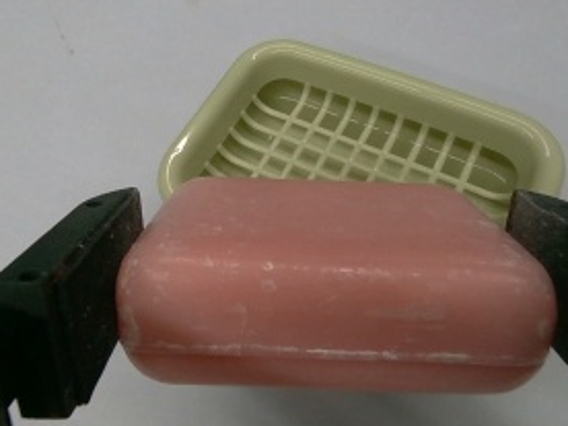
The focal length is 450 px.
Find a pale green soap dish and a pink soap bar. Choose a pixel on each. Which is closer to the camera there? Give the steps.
Pale green soap dish: pixel (309, 114), depth ≈ 18.1 cm
Pink soap bar: pixel (355, 285), depth ≈ 7.0 cm
Compare the depths: 7.0 < 18.1
Answer: pink soap bar
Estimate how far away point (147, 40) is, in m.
0.232
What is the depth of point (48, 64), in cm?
23.1
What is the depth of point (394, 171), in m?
0.167
